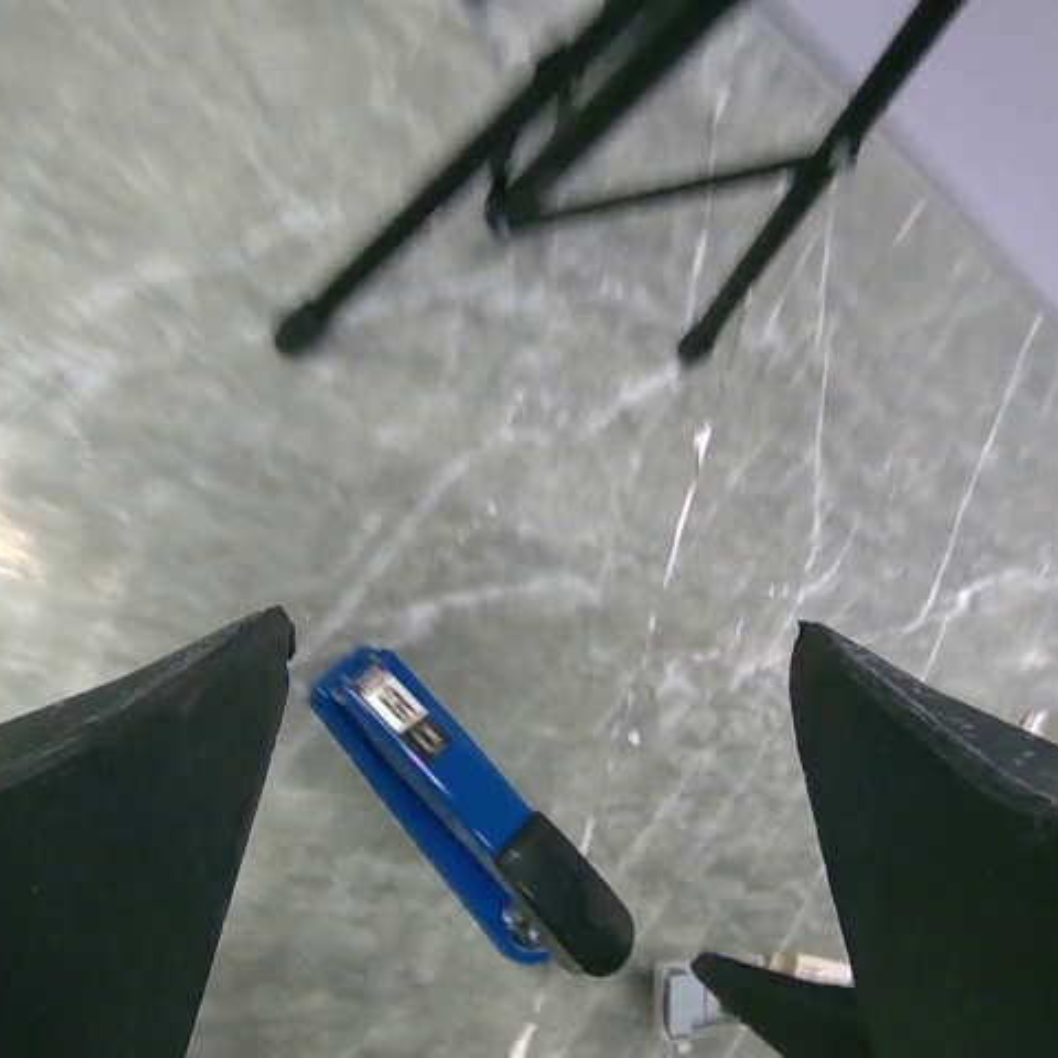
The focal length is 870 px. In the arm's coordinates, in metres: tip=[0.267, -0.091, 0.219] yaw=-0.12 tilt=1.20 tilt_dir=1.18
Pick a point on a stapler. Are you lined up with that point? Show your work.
Stapler: at (543, 904)
Spot straight below the gripper: (238, 686)
Offset right in the picture ≈ 0.097 m
Offset up in the picture ≈ -0.074 m
Picture right, in the arm's axes = (cos(yaw), sin(yaw)) = (cos(-0.12), sin(-0.12)) = (0.993, -0.120)
Picture up, in the arm's axes = (-sin(yaw), cos(yaw)) = (0.120, 0.993)
Move = offset right × picture right + offset up × picture up = 0.097 × (0.993, -0.120) + (-0.074) × (0.120, 0.993) = (0.087, -0.085) m
Target = tip + move = (0.267, -0.091) + (0.087, -0.085) = (0.354, -0.176) m
Length of the move = √(0.087² + (-0.085)²) = 0.122 m
Lined up (within 0.02 m)? 0.122 ≥ 0.02, so no
